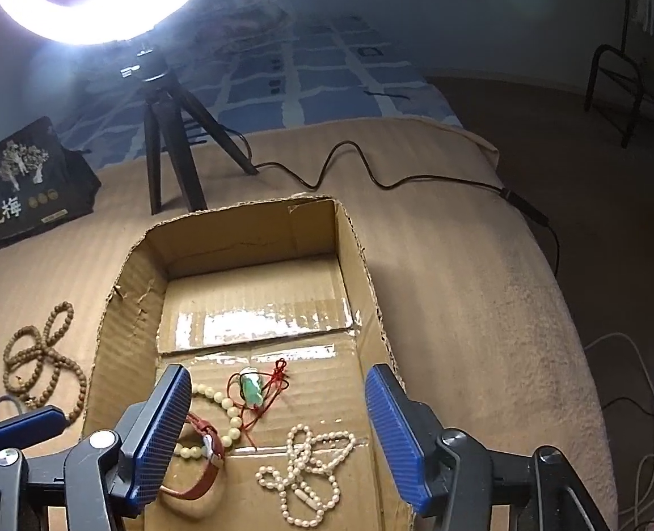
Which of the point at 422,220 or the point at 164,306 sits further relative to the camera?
the point at 422,220

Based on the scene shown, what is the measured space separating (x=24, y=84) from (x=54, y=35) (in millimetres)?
787

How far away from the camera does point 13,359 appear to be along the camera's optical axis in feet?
0.79

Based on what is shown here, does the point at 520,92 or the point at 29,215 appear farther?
the point at 520,92

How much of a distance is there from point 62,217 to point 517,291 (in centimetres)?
54.5

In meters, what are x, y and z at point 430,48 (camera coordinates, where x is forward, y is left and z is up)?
(1.308, -0.497, 0.972)

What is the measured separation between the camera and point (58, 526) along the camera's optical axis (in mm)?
147

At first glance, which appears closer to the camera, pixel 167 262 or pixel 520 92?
pixel 167 262

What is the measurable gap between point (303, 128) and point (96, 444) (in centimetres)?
45.9

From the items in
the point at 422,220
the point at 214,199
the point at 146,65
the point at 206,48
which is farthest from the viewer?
the point at 206,48

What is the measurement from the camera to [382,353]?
184 millimetres

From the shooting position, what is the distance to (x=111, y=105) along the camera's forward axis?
727mm

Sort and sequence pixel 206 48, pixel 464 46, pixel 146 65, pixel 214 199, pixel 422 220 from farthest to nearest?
pixel 464 46 → pixel 206 48 → pixel 214 199 → pixel 422 220 → pixel 146 65

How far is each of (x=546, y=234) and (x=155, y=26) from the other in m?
0.88

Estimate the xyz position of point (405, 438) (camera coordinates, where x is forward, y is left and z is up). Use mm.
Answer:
(80, -21, -43)

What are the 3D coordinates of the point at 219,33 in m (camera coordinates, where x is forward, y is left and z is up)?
(0.804, 0.279, 0.673)

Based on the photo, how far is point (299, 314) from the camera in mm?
260

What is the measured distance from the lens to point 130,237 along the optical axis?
34.9 centimetres

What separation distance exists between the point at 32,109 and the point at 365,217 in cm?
99.6

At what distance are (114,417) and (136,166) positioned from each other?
388 mm

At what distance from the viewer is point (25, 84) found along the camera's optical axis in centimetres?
60.0

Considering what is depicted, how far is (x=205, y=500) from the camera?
17.2 cm

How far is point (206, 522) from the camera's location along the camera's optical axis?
0.16m
